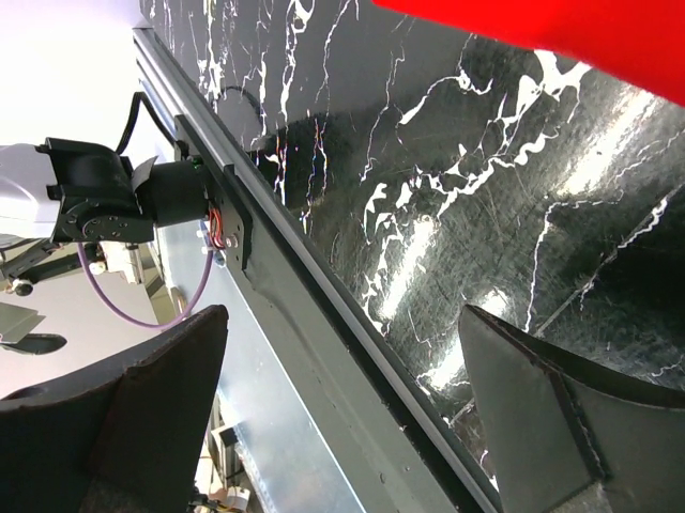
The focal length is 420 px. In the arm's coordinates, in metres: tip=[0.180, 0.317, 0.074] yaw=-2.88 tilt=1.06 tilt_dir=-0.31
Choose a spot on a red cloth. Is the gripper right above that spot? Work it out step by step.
Red cloth: pixel (632, 40)
Spot straight below the gripper: (464, 274)
Offset right in the image: about 0.052 m
Offset up in the image: about 0.085 m
Image right, in the arm's axes = (cos(yaw), sin(yaw)) = (cos(-2.88), sin(-2.88)) = (-0.966, -0.259)
Image up, in the arm's axes = (-sin(yaw), cos(yaw)) = (0.259, -0.966)
Move = offset right * image right + offset up * image up = 0.052 * (-0.966, -0.259) + 0.085 * (0.259, -0.966) = (-0.028, -0.096) m
New position = tip + move = (0.180, 0.317) + (-0.028, -0.096) = (0.152, 0.221) m
Distance to move = sqrt((-0.028)^2 + (-0.096)^2) = 0.100 m
Lined up (within 0.02 m)? 0.100 >= 0.02, so no
